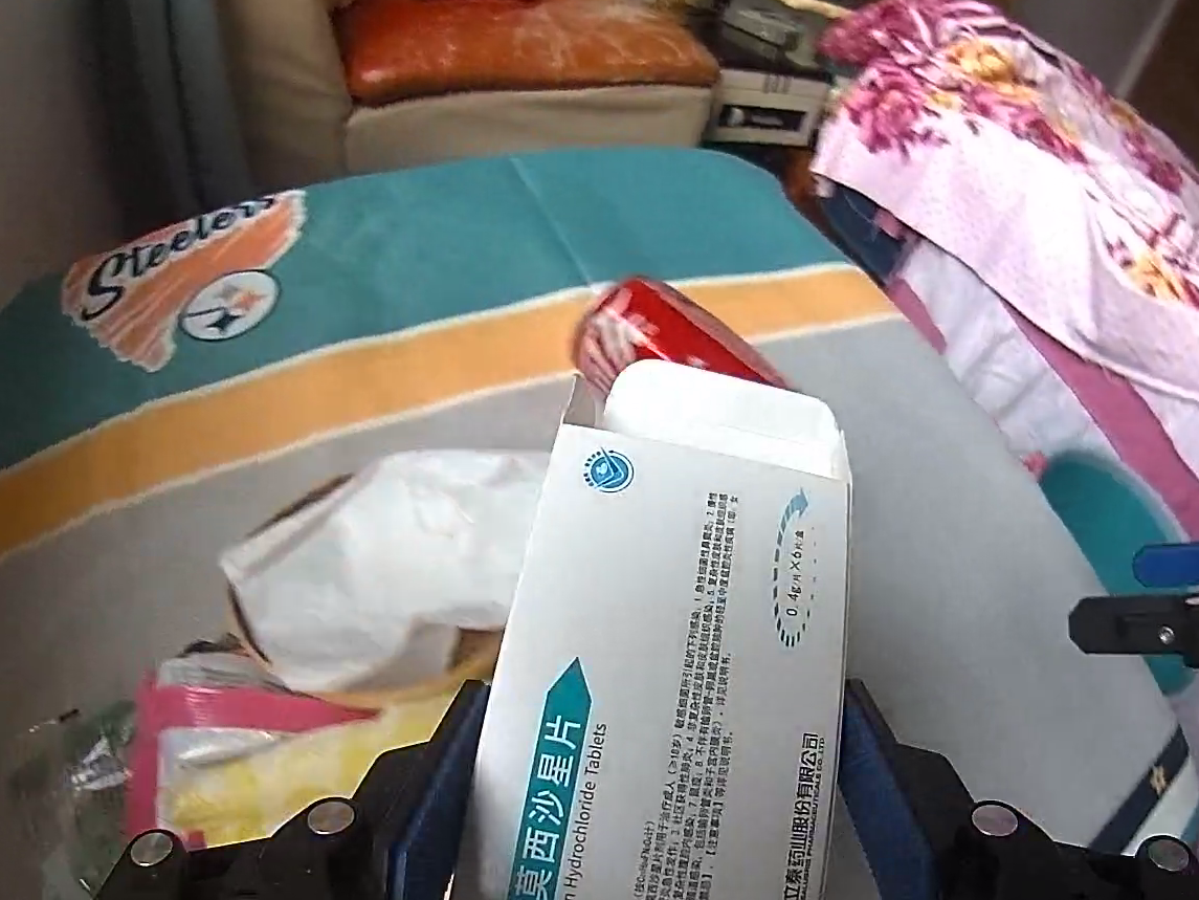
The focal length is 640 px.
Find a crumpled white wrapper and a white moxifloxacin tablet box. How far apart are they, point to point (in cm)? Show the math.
Crumpled white wrapper: pixel (384, 566), depth ≈ 19.6 cm
White moxifloxacin tablet box: pixel (667, 692), depth ≈ 10.0 cm
Offset in the image plane ≈ 9.1 cm
Depth offset = 19.6 - 10.0 = 9.6 cm
Distance = sqrt(offset in the image plane^2 + depth offset^2) = sqrt(9.1^2 + 9.6^2) = 13.2 cm
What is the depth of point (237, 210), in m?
0.30
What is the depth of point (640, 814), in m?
0.09
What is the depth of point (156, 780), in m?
0.14
